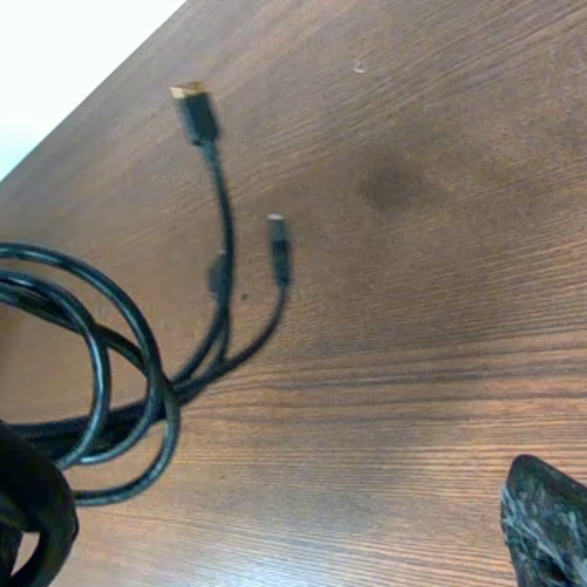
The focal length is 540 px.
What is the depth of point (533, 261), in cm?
24.8
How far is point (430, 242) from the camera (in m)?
0.288
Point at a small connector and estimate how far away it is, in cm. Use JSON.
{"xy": [279, 226], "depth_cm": 36.9}
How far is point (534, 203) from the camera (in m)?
0.252
